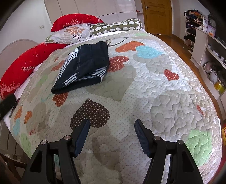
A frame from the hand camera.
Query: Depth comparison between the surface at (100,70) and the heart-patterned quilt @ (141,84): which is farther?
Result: the surface at (100,70)
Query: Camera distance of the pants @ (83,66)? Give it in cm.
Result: around 18.7 centimeters
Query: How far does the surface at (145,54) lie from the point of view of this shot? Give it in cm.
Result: around 23.7 centimeters
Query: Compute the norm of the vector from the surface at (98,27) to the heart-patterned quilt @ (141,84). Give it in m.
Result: around 0.618 meters
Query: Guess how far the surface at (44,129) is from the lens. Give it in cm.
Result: around 15.4 centimeters
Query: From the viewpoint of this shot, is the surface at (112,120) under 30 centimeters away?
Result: yes
